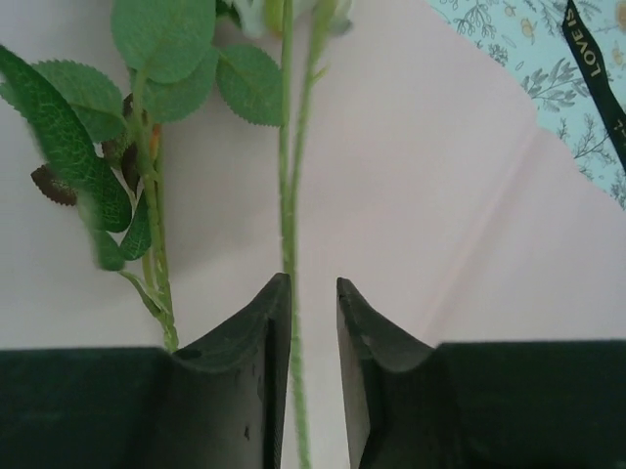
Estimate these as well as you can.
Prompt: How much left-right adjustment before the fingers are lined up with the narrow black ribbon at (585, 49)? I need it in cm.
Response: For the narrow black ribbon at (585, 49): 21.0 centimeters right.

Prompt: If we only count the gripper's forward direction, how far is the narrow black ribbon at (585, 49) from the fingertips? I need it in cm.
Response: Something like 22.1 centimeters.

